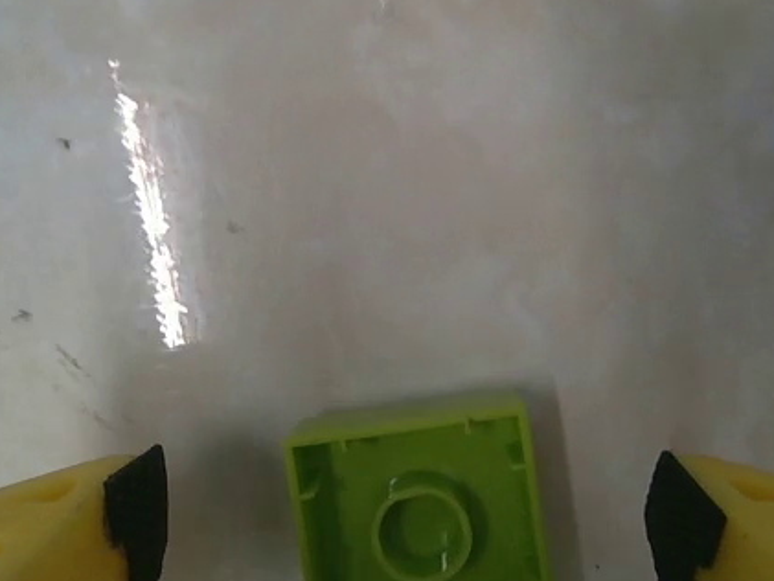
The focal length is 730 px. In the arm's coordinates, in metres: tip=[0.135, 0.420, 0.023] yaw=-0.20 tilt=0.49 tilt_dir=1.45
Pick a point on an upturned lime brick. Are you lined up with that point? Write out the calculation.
Upturned lime brick: pixel (423, 524)
Going straight down, the gripper lands at: (408, 467)
Gap right in the picture ≈ 0.003 m
Gap up in the picture ≈ -0.009 m
Picture right, in the arm's axes = (cos(yaw), sin(yaw)) = (cos(-0.20), sin(-0.20)) = (0.980, -0.199)
Picture up, in the arm's axes = (-sin(yaw), cos(yaw)) = (0.199, 0.980)
Move = gap right · picture right + gap up · picture up = 0.003 · (0.980, -0.199) + (-0.009) · (0.199, 0.980) = (0.001, -0.009) m
Goal = tip + move = (0.135, 0.420) + (0.001, -0.009) = (0.136, 0.411) m
Length of the move = √(0.001² + (-0.009)²) = 0.009 m
Lined up (within 0.02 m)? 0.009 < 0.02, so yes
